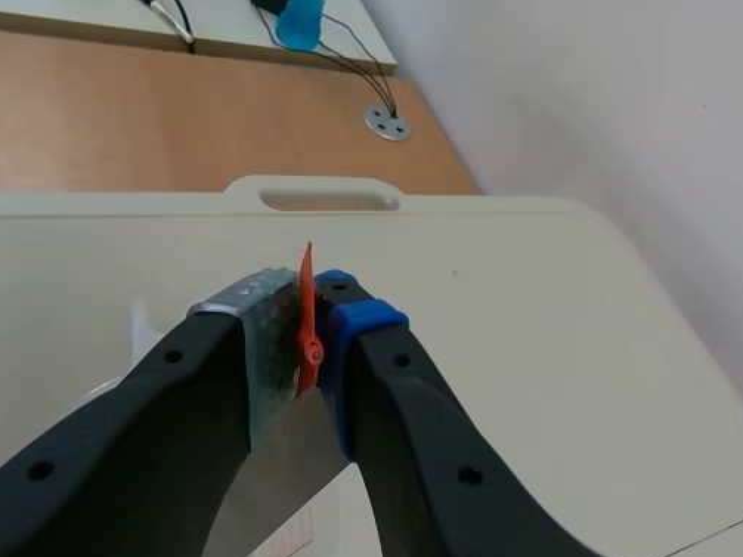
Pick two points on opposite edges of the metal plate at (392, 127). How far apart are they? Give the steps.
Real size ~ 7.5 cm
Edge pixels: (364, 113), (409, 133)
Size in the image = sqrt((409 - 364)**2 + (133 - 113)**2) = 49 px
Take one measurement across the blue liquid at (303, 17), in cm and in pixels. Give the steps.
Real size ~ 6.2 cm
Edge pixels: (279, 15), (320, 19)
Size in the image = sqrt((320 - 279)**2 + (19 - 15)**2) = 41 px
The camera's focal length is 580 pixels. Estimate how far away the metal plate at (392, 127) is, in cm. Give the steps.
Distance = focal length * real size / size in the image = 580 * 7.5 / 49 = 88.8 cm
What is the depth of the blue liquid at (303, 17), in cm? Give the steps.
Distance = focal length * real size / size in the image = 580 * 6.2 / 41 = 87.7 cm
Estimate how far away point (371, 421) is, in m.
0.092
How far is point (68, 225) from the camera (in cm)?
30.4
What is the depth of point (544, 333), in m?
0.395
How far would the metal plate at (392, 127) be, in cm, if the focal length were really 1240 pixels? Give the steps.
Distance = focal length * real size / size in the image = 1240 * 7.5 / 49 = 189.8 cm
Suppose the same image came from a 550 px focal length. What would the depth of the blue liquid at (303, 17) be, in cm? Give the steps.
Distance = focal length * real size / size in the image = 550 * 6.2 / 41 = 83.2 cm
